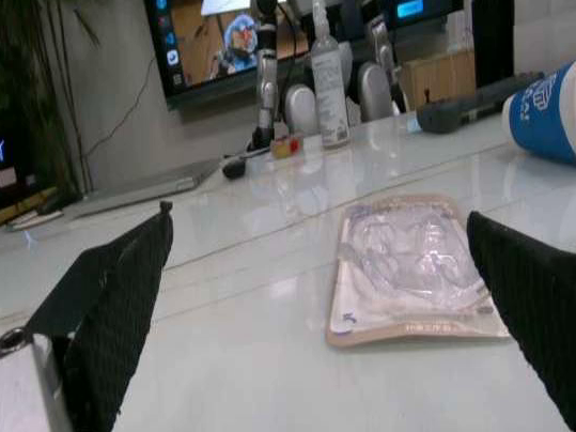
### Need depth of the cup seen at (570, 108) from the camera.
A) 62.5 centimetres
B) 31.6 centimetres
B

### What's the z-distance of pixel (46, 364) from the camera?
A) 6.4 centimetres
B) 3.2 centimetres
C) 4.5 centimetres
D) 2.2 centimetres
A

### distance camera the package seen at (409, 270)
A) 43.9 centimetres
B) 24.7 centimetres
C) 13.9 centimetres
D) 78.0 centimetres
B

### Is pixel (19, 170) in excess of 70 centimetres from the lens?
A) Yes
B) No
A

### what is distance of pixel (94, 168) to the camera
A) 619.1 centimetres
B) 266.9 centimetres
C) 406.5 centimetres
B

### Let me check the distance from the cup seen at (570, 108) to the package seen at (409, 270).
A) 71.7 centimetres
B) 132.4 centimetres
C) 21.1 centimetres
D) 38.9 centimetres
C

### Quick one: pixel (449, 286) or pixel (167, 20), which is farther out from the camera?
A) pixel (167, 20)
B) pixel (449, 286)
A

